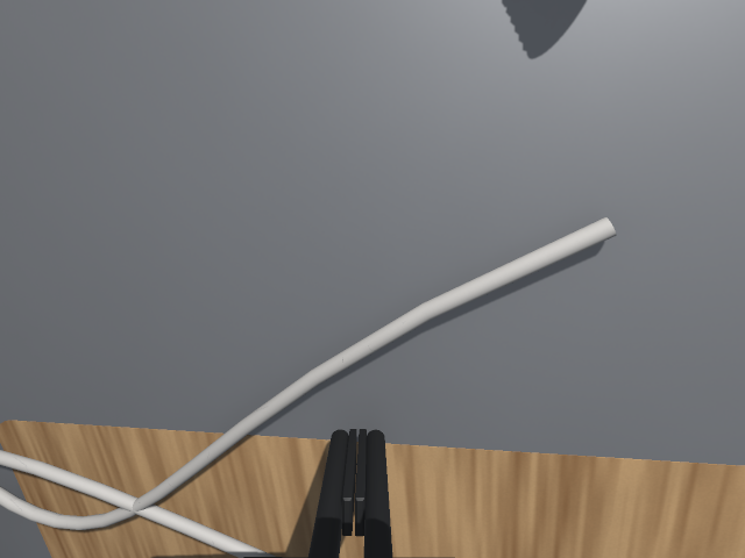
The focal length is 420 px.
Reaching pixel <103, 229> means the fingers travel 3.0 inches left, 2.5 inches up and 0.2 inches forward.
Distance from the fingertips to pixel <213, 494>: 2.6 inches.
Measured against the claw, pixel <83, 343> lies left.
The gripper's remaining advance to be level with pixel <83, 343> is 0.7 inches.
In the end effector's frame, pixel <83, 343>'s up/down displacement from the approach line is 1.0 inches up.
